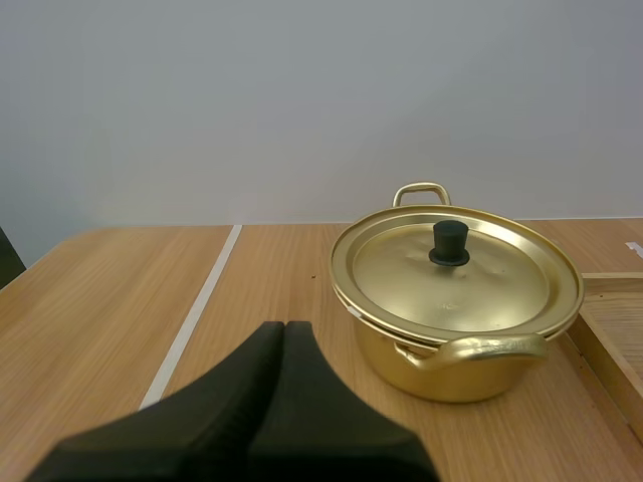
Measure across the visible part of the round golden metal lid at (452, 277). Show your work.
Physical span: about 16.5 cm
Edges: (349, 228), (562, 329)
Apparent span = sqrt((562 - 349)^2 + (329 - 228)^2) = 236 px
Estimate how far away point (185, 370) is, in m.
0.293
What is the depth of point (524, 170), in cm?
44.4
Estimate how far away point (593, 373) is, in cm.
27.5
